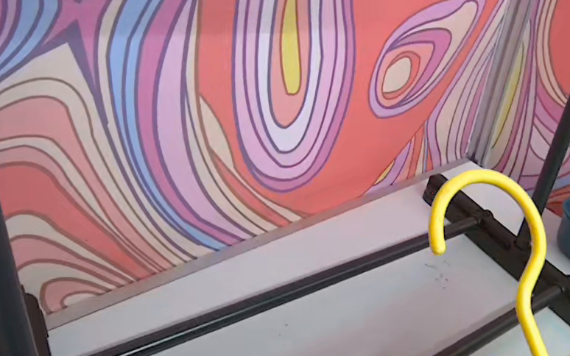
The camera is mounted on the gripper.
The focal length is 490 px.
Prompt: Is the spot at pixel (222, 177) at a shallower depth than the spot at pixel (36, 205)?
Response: no

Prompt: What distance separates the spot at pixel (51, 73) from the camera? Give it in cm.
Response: ~50.5 centimetres

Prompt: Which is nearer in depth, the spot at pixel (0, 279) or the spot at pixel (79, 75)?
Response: the spot at pixel (0, 279)

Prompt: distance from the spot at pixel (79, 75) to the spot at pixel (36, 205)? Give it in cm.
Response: ~12.5 centimetres

